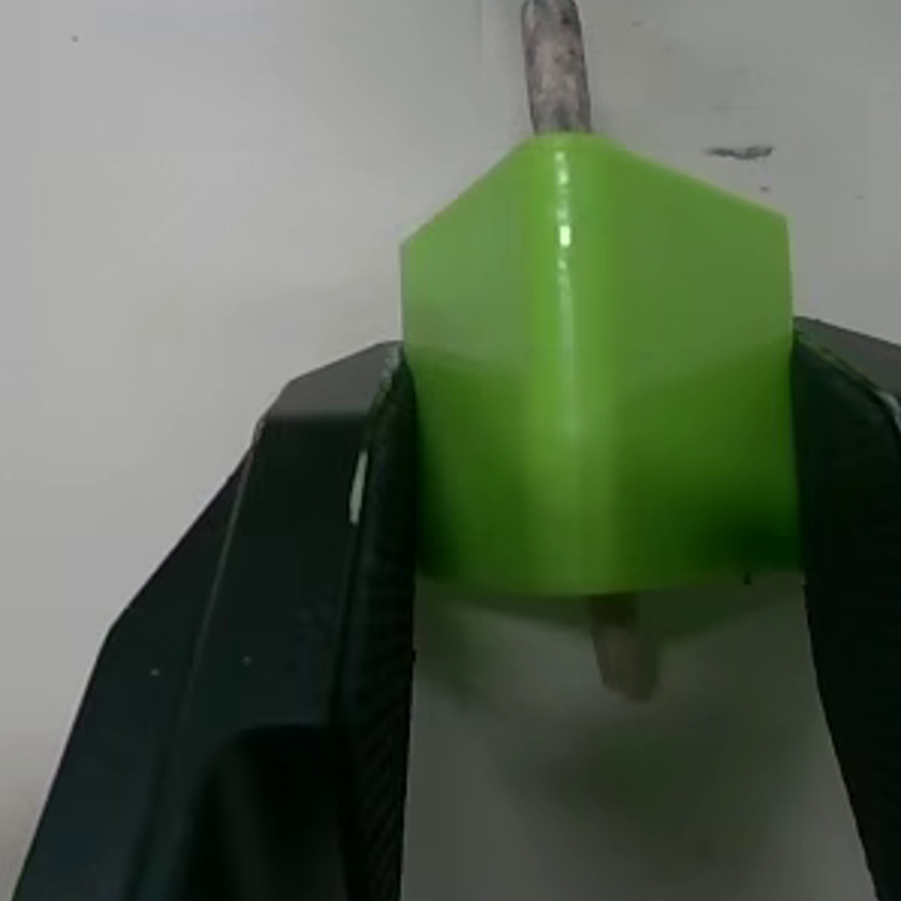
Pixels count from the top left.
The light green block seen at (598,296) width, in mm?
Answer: 29
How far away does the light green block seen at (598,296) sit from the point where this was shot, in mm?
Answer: 79
